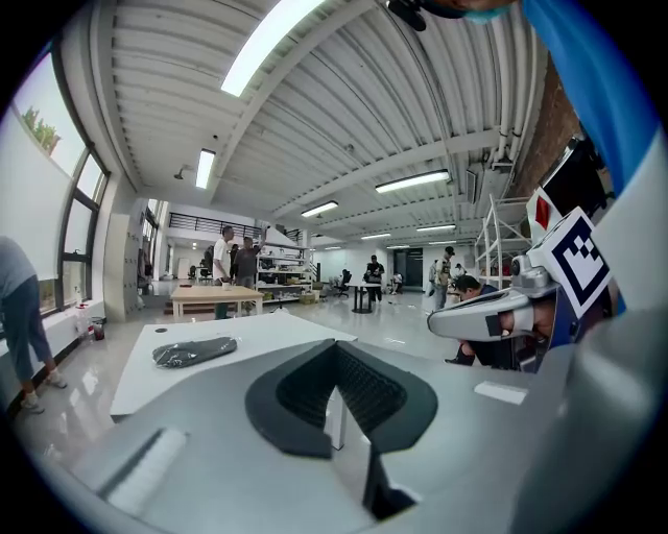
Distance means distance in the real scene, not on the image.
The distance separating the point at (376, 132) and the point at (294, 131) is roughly 4 feet.
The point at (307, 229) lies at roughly 18 feet from the camera.
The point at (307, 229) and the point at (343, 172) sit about 10 feet from each other.
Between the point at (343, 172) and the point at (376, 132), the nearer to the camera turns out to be the point at (376, 132).
